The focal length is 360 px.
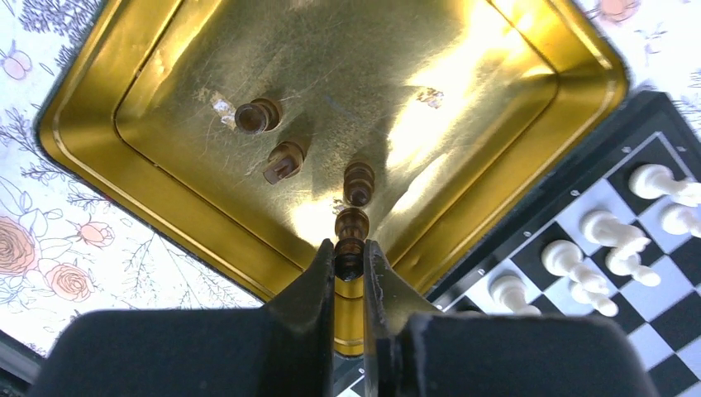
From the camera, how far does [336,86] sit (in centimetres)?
17.9

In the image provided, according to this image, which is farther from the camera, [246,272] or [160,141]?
[160,141]

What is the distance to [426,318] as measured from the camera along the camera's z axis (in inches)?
1.31

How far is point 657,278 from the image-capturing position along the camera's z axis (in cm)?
17.5

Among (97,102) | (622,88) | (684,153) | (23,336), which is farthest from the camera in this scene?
(23,336)

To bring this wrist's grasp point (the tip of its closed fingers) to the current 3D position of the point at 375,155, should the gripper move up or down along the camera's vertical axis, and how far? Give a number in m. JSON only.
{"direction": "up", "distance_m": 0.043}

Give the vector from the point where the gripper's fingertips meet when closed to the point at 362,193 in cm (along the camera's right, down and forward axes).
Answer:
(0.5, -2.2, 0.8)

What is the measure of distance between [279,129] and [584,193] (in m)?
0.16

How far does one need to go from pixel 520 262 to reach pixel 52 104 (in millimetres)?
226

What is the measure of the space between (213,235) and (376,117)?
0.10 meters

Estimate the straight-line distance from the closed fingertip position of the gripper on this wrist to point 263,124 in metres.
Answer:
0.06

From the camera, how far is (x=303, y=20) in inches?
6.66

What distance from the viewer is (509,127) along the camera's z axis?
0.18 meters

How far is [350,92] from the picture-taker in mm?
180

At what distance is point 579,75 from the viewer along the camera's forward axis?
5.98 inches

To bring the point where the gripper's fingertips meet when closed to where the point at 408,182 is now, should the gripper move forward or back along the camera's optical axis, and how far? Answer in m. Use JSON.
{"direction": "forward", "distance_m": 0.045}

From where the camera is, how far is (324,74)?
0.18 m

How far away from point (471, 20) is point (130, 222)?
0.21 m

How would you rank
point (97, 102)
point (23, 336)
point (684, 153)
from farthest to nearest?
point (23, 336) > point (684, 153) > point (97, 102)

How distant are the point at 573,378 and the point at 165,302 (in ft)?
0.78

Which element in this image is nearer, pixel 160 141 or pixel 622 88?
pixel 622 88

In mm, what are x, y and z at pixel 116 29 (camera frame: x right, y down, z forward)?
(-90, -65, 134)

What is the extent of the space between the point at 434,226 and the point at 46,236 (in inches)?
8.77

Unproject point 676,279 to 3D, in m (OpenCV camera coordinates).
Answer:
(0.185, 0.044, 0.202)

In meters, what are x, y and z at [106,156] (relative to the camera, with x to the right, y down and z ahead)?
(-0.112, -0.021, 0.159)

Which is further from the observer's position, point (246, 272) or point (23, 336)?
point (23, 336)

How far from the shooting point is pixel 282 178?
6.11 inches
